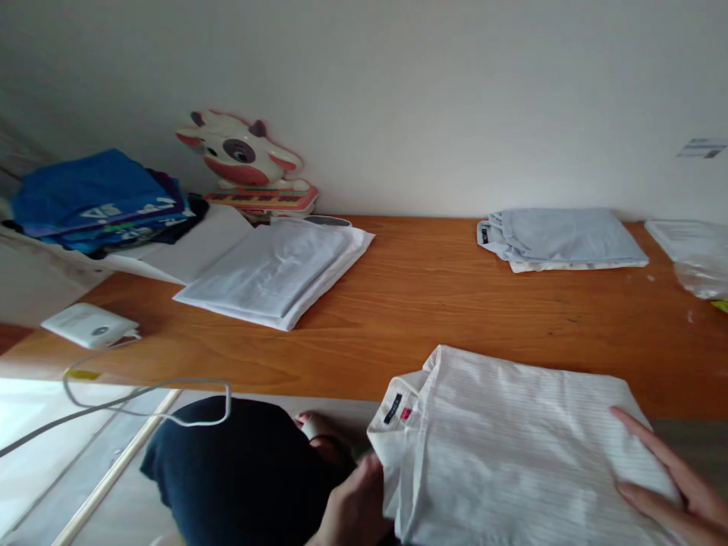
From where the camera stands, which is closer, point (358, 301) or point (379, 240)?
point (358, 301)

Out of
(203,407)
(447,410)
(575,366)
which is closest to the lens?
(447,410)

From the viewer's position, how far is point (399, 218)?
70.8 cm

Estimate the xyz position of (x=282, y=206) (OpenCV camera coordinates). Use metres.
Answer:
(-0.191, -0.216, 0.646)

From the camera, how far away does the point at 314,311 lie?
0.510 metres

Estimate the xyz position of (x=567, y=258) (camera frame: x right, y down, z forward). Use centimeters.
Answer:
(44.6, -4.3, 43.3)

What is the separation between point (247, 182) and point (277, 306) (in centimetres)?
43.0

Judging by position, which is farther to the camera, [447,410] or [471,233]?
[471,233]

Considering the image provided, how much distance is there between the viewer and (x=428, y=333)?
1.368ft

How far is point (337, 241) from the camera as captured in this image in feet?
1.967

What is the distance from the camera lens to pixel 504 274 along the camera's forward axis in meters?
0.481

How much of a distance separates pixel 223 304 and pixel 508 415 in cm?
54.9

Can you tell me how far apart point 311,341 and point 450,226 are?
20.07 inches

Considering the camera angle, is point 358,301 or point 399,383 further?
point 358,301

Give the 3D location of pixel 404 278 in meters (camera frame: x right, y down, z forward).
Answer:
(0.092, 0.017, 0.521)

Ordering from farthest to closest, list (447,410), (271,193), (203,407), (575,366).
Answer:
(271,193) > (203,407) > (575,366) > (447,410)

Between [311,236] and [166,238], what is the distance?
251 mm

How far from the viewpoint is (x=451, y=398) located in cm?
30.5

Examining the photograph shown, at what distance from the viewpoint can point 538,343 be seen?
361 mm

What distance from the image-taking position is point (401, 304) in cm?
47.6

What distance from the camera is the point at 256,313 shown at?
1.684ft

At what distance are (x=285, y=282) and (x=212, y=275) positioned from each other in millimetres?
167

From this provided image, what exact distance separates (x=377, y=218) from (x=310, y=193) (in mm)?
195
